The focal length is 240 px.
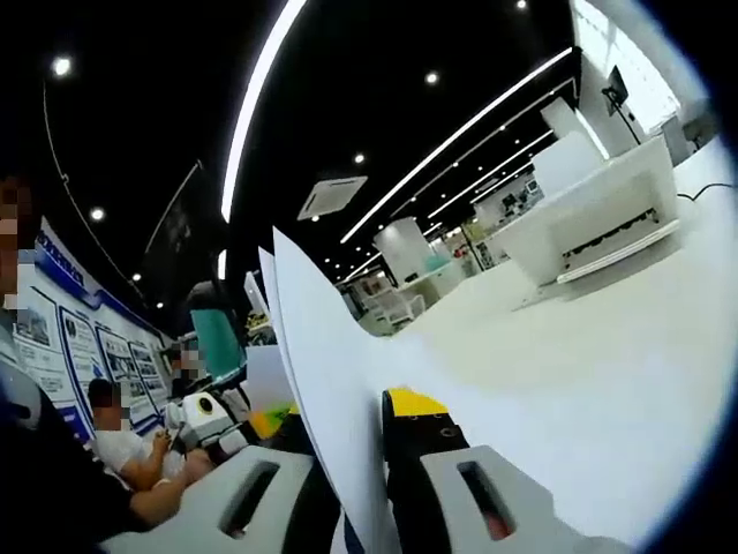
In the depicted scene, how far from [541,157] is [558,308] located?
1.695 feet

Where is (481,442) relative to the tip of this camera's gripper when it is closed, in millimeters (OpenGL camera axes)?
(86, -84, -30)

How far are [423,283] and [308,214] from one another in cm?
215.9

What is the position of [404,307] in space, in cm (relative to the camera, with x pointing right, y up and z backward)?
(52.0, -38.4, -346.3)

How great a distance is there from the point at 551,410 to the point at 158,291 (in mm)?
1336

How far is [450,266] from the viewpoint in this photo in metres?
3.679

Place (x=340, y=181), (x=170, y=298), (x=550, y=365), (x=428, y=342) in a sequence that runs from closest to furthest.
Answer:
1. (x=550, y=365)
2. (x=428, y=342)
3. (x=170, y=298)
4. (x=340, y=181)

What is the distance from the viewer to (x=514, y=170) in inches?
191.86

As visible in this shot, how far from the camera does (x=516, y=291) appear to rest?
0.506 meters

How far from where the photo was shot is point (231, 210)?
8.063 ft

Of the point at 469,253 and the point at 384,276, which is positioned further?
the point at 384,276

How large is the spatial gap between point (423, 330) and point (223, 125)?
8.215 ft

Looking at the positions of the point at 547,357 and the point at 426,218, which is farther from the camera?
the point at 426,218

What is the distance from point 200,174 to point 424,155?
165.03 inches

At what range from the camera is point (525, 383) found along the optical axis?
19.6 centimetres

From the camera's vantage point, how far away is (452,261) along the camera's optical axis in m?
3.919

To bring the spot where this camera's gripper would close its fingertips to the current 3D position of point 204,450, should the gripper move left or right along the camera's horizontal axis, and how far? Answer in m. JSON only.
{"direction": "left", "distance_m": 0.214}

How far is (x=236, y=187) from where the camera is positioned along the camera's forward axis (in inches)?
85.34

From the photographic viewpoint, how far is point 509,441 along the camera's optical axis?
13.9 cm

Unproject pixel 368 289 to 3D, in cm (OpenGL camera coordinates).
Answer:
(0.9, -18.2, -540.8)

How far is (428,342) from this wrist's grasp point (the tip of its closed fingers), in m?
0.454

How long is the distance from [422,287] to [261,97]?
3.493m

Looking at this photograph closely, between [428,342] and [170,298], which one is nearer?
[428,342]

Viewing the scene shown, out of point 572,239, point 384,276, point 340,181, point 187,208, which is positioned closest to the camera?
point 572,239

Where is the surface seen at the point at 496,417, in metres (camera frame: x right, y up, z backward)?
(0.120, -0.128, -0.178)

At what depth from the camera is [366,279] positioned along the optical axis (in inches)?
214.14

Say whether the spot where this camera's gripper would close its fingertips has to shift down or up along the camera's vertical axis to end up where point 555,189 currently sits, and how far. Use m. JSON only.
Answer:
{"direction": "up", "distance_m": 0.299}
